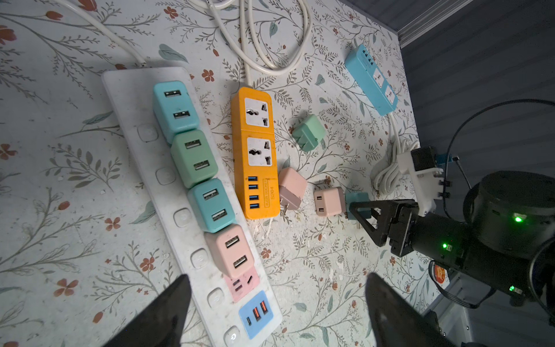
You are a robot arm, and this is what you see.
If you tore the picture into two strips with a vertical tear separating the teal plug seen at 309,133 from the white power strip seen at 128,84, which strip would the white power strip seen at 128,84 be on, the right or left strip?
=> left
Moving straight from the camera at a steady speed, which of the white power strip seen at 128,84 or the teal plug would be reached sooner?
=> the white power strip
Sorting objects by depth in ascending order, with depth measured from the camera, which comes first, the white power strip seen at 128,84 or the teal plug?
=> the white power strip
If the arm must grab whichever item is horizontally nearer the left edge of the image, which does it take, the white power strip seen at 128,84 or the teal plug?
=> the white power strip
